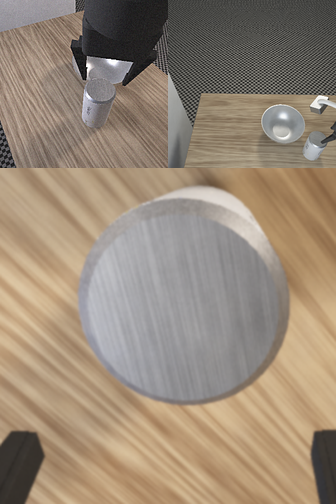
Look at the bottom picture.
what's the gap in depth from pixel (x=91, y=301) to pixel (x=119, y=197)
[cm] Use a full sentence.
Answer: Relative to pixel (x=91, y=301), pixel (x=119, y=197) is further back by 10.9 centimeters.
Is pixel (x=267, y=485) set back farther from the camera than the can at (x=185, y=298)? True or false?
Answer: true
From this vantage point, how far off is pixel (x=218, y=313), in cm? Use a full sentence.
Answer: The z-distance from the camera to pixel (x=218, y=313) is 14.3 centimeters.
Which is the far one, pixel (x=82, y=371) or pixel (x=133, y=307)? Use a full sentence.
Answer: Comparing how far pixel (x=82, y=371) and pixel (x=133, y=307) are from the camera, the farther is pixel (x=82, y=371).
